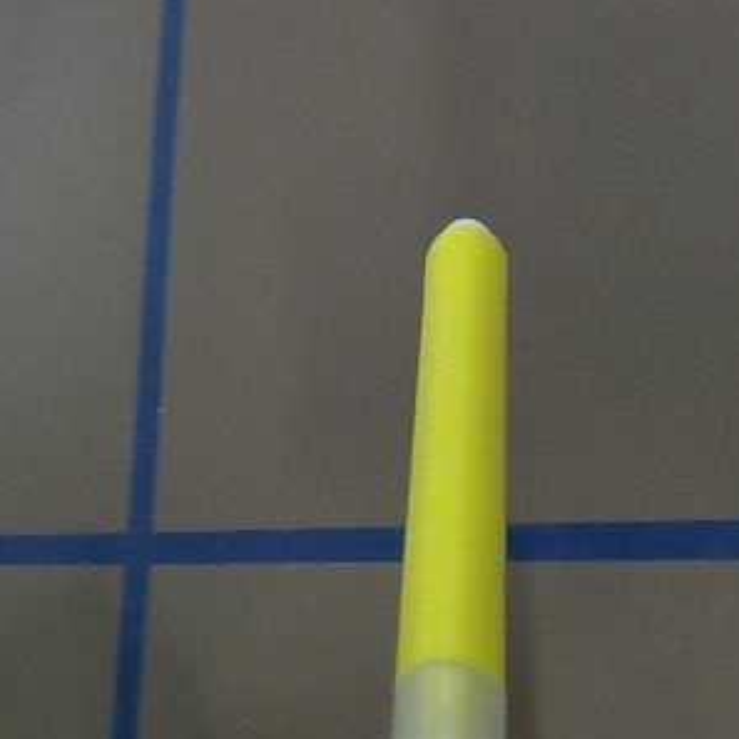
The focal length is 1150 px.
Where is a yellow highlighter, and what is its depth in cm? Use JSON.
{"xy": [449, 715], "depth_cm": 14.5}
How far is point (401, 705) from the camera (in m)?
0.151
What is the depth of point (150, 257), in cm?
39.6
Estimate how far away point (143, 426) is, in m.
0.380
